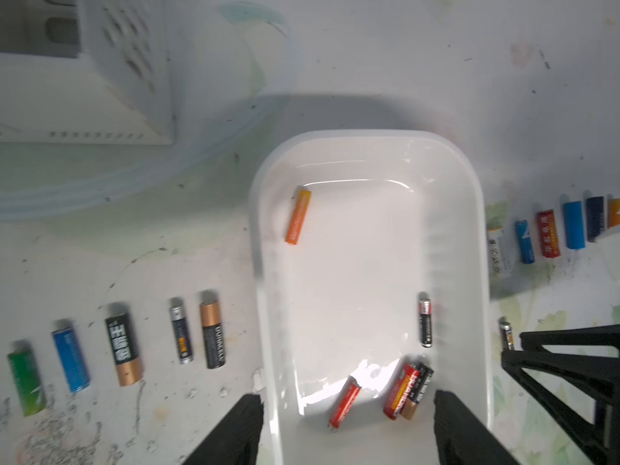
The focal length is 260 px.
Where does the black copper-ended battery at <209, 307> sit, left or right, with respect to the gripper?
left
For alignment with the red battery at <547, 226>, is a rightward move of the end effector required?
yes
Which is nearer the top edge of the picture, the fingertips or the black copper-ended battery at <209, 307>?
the black copper-ended battery at <209, 307>
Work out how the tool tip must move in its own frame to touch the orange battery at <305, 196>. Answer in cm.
left: 3.6cm / up: 2.5cm / forward: 14.9cm
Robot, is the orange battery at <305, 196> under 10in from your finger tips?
yes
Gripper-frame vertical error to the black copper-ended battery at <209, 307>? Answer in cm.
down: 4.3cm
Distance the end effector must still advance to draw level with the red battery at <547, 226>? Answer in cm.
19.9cm
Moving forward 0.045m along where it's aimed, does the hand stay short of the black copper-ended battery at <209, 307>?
yes
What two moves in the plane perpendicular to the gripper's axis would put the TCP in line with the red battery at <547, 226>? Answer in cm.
right: 21.7cm / down: 2.1cm
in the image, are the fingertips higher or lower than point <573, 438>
higher
